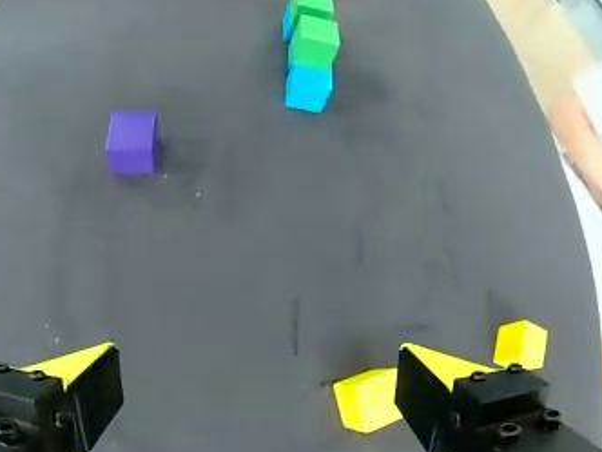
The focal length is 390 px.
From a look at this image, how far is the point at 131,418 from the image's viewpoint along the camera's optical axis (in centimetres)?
18.0

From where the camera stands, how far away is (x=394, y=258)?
26.6 cm

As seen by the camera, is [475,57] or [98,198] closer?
[98,198]

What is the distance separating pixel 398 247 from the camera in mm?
270

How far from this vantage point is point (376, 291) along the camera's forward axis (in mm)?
252

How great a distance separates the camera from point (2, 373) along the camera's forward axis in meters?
0.062

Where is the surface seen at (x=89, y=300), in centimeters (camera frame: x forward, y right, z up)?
(19.9, -12.4, -4.5)

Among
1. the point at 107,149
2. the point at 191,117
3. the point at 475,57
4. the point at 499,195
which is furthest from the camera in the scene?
the point at 475,57

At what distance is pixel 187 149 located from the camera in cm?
25.5

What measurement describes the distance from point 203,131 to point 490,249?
0.811 ft

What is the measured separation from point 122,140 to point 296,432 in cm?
20.4

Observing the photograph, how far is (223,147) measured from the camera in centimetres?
26.3

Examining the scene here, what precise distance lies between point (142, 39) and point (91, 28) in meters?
0.055

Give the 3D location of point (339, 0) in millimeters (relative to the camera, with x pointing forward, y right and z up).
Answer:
(379, 48, 253)

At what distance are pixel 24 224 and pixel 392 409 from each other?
9.95 inches

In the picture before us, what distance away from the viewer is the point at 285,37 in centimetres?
32.1

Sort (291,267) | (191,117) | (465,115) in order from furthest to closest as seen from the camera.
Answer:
(465,115), (191,117), (291,267)

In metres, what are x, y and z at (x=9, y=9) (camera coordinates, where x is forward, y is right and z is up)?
(0.262, -0.295, 0.223)

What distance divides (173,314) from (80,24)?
10.93 inches

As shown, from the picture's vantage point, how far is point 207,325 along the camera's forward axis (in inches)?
8.44

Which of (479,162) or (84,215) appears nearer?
(84,215)

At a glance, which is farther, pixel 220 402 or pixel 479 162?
pixel 479 162

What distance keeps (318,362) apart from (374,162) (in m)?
0.157
